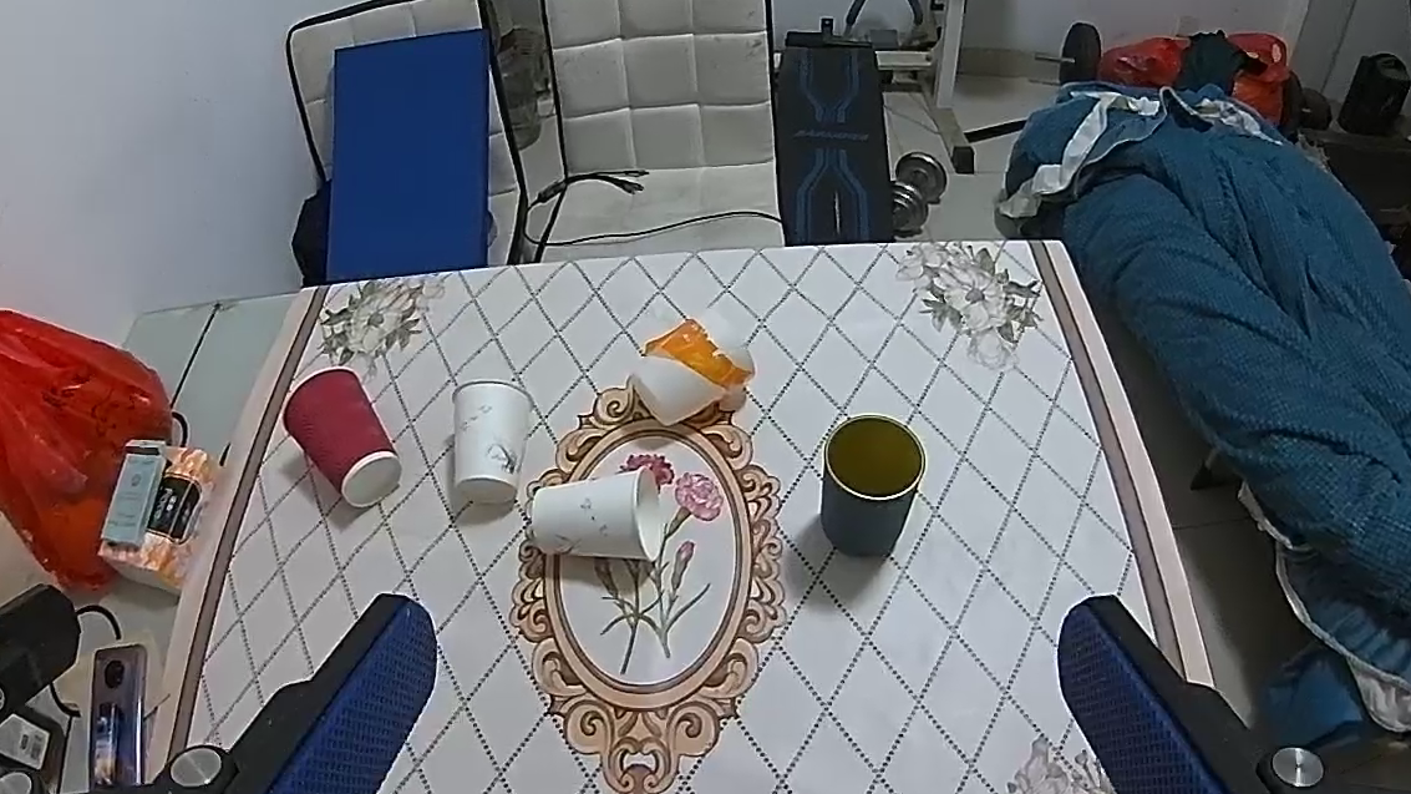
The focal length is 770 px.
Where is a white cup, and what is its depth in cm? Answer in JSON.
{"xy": [490, 444], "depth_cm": 61.7}
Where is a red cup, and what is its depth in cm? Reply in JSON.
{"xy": [341, 438], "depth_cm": 61.6}
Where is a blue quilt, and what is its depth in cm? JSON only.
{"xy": [1299, 409], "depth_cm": 105.9}
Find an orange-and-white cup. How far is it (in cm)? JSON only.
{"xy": [699, 367], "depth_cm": 65.3}
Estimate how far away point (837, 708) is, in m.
0.528
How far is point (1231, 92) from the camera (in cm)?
196.3
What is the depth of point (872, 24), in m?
2.316
